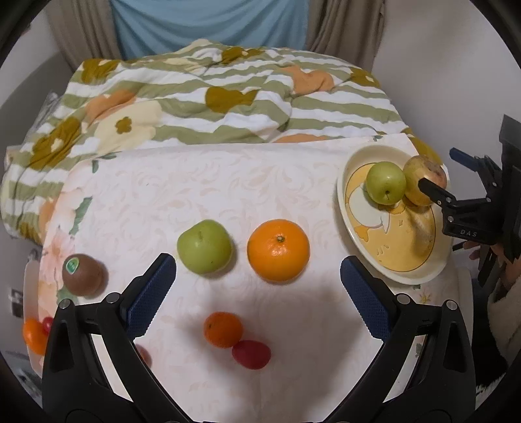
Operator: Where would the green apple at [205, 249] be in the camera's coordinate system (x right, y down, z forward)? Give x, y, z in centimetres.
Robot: (-4.6, 4.2, 16.2)
